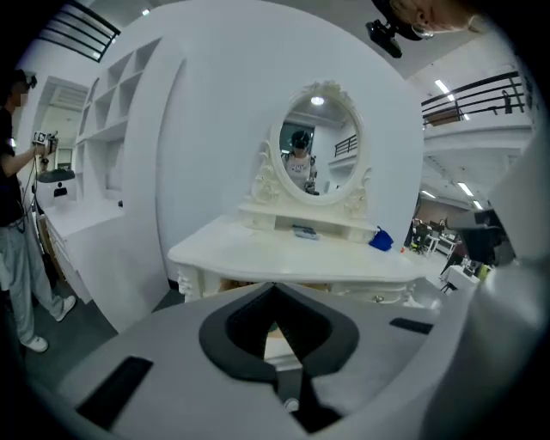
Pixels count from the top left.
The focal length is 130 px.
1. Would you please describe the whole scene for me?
A wide fisheye view shows a white dressing table with an ornate mirror against a pale wall, with the gripper in the foreground. On the left are white shelves and a person in a dark top and light trousers holding a device. On the right, the room opens onto a larger bright space with a railed upper level and ceiling lights.
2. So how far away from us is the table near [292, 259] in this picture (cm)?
39.9 cm
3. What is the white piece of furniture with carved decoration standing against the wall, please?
A dressing table
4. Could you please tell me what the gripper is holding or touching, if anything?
The gripper does not appear to be holding anything.
